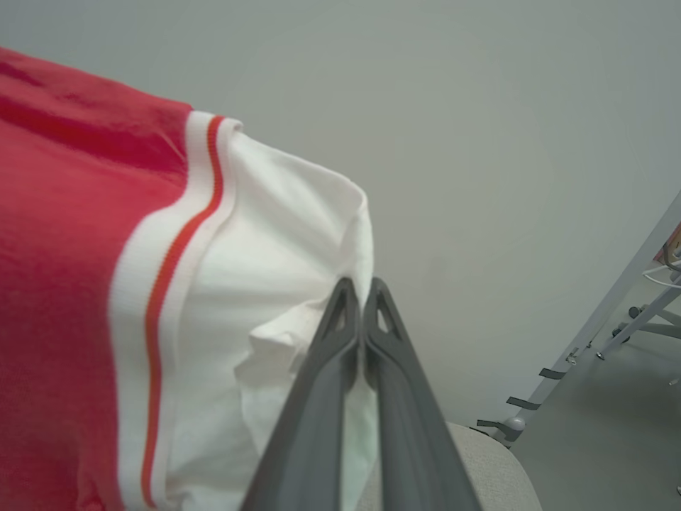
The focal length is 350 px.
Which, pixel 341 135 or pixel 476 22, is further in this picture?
pixel 341 135

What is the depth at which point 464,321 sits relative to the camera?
2.026ft

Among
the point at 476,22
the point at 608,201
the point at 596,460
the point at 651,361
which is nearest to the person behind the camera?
the point at 476,22

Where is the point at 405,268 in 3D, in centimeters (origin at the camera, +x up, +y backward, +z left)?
(-2.3, -59.0, -11.1)

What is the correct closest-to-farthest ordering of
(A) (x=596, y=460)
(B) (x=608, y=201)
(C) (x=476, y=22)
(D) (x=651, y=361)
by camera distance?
(C) (x=476, y=22)
(B) (x=608, y=201)
(A) (x=596, y=460)
(D) (x=651, y=361)

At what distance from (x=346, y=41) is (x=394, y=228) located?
0.27 metres

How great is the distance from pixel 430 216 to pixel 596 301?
1.033 feet

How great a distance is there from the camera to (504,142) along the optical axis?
1.564ft

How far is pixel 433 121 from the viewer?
481 millimetres

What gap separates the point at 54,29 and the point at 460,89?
1.992 ft

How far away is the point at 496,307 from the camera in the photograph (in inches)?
23.39

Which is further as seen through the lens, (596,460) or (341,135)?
(596,460)

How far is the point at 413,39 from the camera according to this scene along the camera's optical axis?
44.1 cm

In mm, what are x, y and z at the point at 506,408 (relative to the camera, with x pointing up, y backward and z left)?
(-316, -702, -343)

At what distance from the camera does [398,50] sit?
45.0cm

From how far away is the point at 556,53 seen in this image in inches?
16.52

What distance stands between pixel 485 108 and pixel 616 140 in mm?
181

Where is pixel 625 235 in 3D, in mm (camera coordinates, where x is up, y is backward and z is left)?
(30, -500, -427)

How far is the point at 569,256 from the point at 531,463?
0.80 m

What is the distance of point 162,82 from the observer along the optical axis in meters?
0.52

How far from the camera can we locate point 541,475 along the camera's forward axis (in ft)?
3.17

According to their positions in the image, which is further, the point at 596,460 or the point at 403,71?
the point at 596,460

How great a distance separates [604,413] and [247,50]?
1587mm
